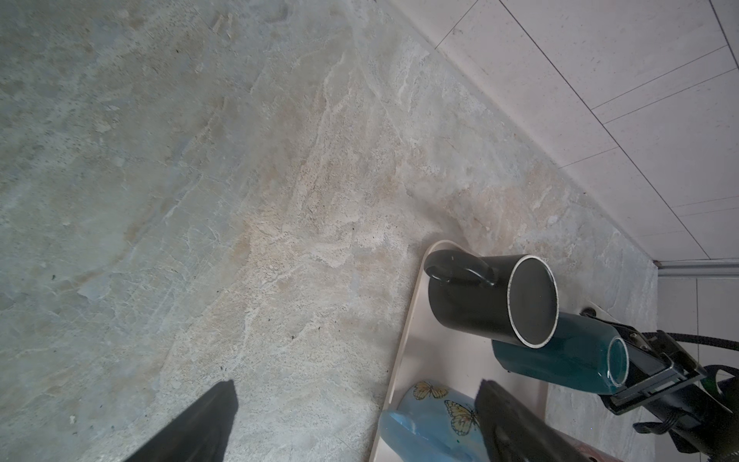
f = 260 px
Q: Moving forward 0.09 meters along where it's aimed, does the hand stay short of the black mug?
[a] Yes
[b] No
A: a
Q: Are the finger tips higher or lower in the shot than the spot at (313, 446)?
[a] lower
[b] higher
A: b
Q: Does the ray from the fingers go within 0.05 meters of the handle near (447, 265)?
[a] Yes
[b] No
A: b
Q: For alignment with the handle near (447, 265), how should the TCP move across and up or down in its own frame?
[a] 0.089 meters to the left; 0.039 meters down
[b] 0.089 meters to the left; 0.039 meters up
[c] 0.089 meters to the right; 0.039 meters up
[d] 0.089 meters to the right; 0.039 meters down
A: d
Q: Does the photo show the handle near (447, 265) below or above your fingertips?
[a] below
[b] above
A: b
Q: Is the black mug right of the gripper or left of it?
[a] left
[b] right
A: b
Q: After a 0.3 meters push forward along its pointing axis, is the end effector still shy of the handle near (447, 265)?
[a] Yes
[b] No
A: b
